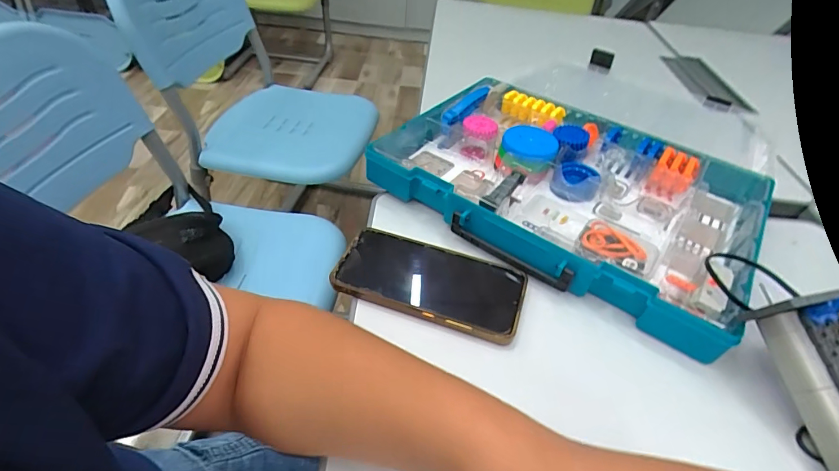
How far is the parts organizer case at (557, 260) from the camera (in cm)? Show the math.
Opposite edges: (393, 129), (750, 255)
True span ~ 39.6 cm
Span in pixels = sqrt((750 - 393)**2 + (255 - 129)**2) = 379 px
Focal length ~ 430 px
Depth = focal length * true span / span in pixels = 430 * 39.6 / 379 = 44.9 cm
